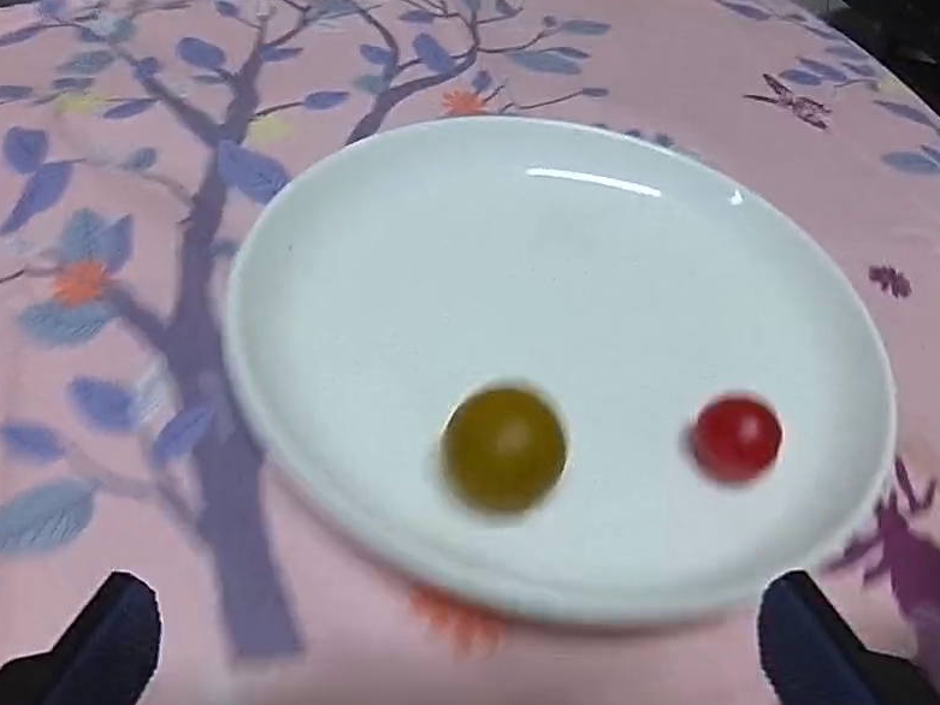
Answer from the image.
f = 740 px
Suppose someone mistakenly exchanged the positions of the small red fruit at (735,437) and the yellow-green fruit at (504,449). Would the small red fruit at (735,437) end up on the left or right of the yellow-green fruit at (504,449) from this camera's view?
left

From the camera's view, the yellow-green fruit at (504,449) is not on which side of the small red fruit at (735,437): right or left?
right

